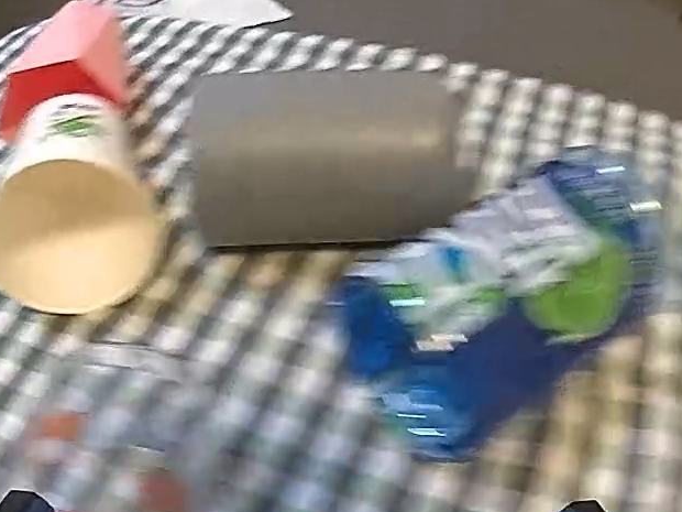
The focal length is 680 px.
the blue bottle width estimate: 0.058 m
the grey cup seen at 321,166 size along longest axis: 0.097 m
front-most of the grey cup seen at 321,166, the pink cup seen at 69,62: The grey cup
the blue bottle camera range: 0.179 m
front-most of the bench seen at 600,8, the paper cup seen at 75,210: The paper cup
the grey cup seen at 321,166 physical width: 0.069 m
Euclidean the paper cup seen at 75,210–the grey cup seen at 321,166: 0.096 m
